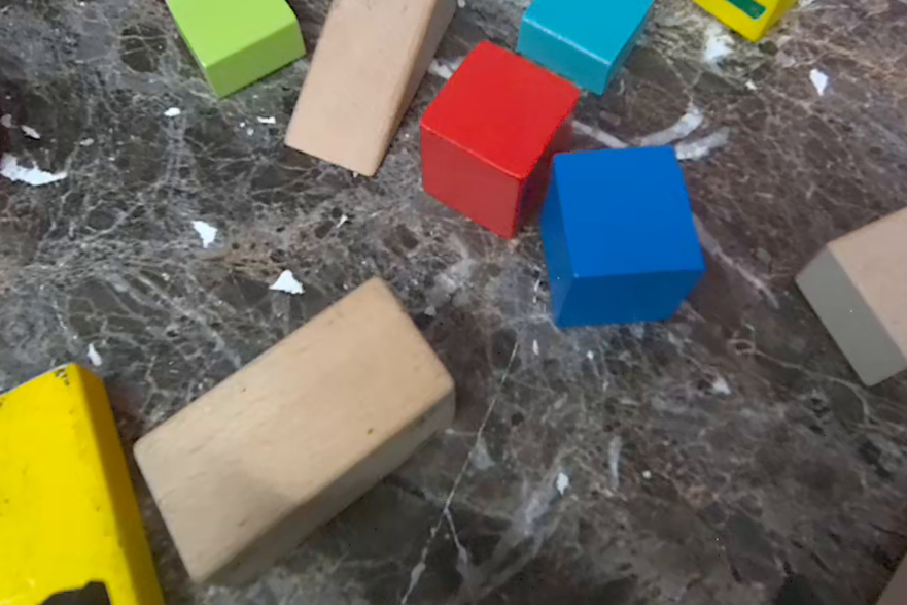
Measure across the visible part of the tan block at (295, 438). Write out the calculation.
Actual size: about 5.9 cm
Edge pixels: (167, 528), (430, 346)
Size in pixels = sqrt((430 - 167)^2 + (528 - 346)^2) = 320 px
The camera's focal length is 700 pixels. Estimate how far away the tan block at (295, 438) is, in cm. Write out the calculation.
Depth = focal length * actual size / size in pixels = 700 * 5.9 / 320 = 12.9 cm
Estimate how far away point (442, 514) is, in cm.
15.8
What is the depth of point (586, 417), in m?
0.166
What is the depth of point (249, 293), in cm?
18.3
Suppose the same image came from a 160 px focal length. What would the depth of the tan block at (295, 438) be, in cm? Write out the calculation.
Depth = focal length * actual size / size in pixels = 160 * 5.9 / 320 = 3.0 cm
